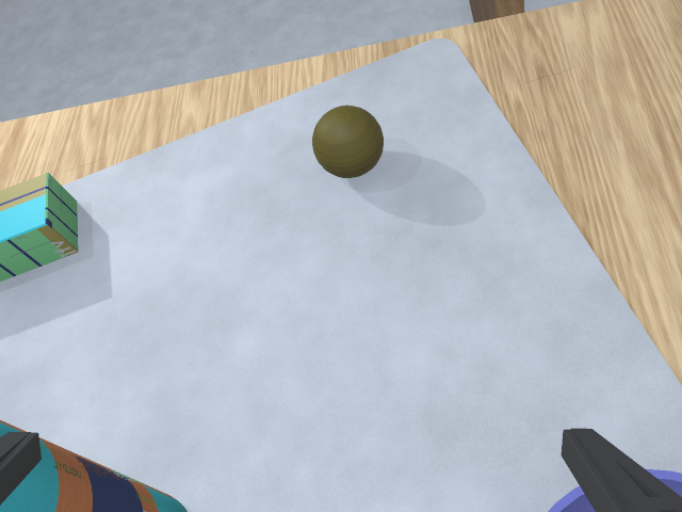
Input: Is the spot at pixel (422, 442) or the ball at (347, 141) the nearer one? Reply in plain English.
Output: Looking at the spot at pixel (422, 442) and the ball at (347, 141), the camera sits closer to the spot at pixel (422, 442).
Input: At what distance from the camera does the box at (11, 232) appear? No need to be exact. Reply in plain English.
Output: Measured from the camera, the box at (11, 232) is 359 mm away.
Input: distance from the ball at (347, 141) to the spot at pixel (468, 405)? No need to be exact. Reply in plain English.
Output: A straight line from the ball at (347, 141) to the spot at pixel (468, 405) would be 147 mm long.
